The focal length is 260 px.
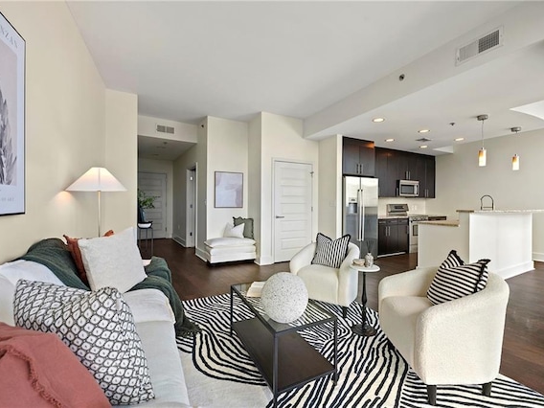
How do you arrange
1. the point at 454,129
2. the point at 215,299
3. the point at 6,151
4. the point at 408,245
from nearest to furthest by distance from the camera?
the point at 6,151
the point at 215,299
the point at 454,129
the point at 408,245

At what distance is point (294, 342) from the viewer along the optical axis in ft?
6.03

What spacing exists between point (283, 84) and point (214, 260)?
10.4 feet

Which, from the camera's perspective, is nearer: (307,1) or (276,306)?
(276,306)

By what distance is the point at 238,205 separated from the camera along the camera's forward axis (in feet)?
17.6

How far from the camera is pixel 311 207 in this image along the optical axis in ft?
17.5

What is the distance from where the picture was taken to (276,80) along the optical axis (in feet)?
11.6

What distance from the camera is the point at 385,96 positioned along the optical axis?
10.7 feet

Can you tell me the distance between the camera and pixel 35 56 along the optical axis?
5.73ft

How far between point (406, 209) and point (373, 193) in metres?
2.10

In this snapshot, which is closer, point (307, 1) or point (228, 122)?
point (307, 1)

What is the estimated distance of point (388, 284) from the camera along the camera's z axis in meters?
1.99

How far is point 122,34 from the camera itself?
2.68m

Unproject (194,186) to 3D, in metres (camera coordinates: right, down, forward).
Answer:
(-1.82, -0.42, 6.30)

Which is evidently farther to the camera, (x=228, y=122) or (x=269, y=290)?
(x=228, y=122)

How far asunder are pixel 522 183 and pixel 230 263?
6193mm

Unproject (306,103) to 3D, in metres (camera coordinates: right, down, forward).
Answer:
(0.60, -1.68, 4.34)

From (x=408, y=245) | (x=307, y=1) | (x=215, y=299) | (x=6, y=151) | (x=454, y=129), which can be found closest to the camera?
(x=6, y=151)

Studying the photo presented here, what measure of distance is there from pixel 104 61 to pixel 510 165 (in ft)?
24.5

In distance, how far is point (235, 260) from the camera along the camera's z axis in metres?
4.89

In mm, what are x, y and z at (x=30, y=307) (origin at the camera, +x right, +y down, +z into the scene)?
(-765, 330, 865)

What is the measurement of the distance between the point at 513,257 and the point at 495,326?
150 inches

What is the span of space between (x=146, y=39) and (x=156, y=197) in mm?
6327
